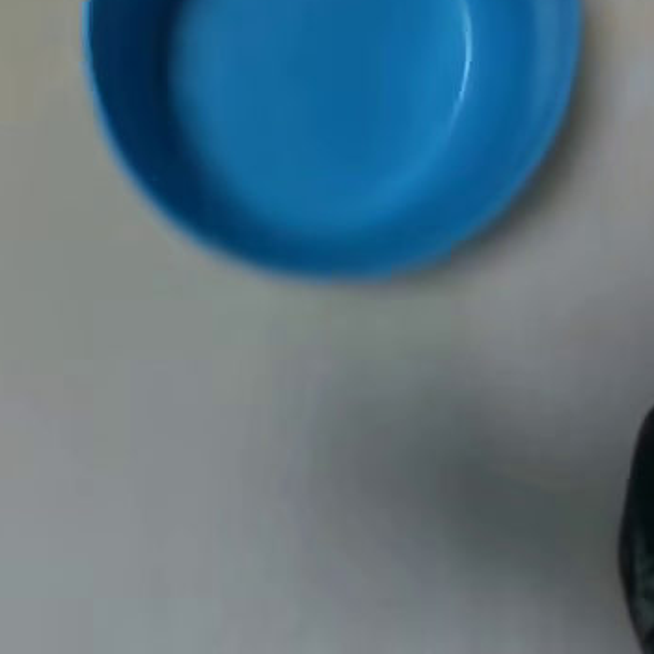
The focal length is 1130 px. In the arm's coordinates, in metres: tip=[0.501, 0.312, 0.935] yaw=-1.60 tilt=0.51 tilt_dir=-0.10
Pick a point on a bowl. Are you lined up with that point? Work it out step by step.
Bowl: pixel (334, 4)
Going straight down, the gripper lands at: (207, 396)
Gap right in the image ≈ 0.034 m
Gap up in the image ≈ 0.104 m
Image right, in the arm's axes = (cos(yaw), sin(yaw)) = (cos(-1.60), sin(-1.60)) = (-0.029, -1.000)
Image up, in the arm's axes = (-sin(yaw), cos(yaw)) = (1.000, -0.029)
Move = gap right × image right + gap up × image up = 0.034 × (-0.029, -1.000) + 0.104 × (1.000, -0.029) = (0.103, -0.037) m
Goal = tip + move = (0.501, 0.312) + (0.103, -0.037) = (0.604, 0.275) m
Distance to move = √(0.103² + (-0.037)²) = 0.109 m
Lined up (within 0.02 m)? 0.109 ≥ 0.02, so no
